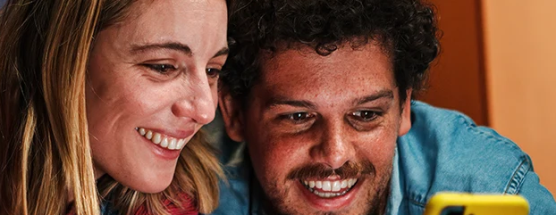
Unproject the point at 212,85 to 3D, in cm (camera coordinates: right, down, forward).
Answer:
(-8, -3, 117)

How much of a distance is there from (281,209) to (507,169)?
0.29m

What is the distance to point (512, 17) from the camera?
2.98 meters

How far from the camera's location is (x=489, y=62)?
115 inches

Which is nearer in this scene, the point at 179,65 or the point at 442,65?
the point at 179,65

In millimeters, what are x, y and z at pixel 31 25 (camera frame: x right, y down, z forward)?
(-282, -95, 1149)

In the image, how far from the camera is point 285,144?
1295mm

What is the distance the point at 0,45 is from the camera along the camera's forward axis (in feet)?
3.78

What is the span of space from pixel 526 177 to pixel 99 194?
1.82ft

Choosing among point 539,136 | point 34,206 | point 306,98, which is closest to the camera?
point 34,206

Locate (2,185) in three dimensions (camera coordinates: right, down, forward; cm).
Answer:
(-30, 8, 108)

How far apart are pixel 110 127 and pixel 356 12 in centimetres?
39

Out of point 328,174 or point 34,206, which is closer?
point 34,206

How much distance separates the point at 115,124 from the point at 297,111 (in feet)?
0.88

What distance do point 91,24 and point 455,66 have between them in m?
2.07

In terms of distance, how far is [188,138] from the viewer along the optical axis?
3.82 ft

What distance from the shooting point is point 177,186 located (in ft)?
4.05

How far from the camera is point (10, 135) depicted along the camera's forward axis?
1102mm

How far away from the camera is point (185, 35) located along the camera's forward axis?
1.12 metres

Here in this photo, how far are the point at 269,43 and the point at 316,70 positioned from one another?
9cm

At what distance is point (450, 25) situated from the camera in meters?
3.05

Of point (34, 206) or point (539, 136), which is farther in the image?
point (539, 136)

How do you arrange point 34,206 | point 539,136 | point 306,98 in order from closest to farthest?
point 34,206 < point 306,98 < point 539,136
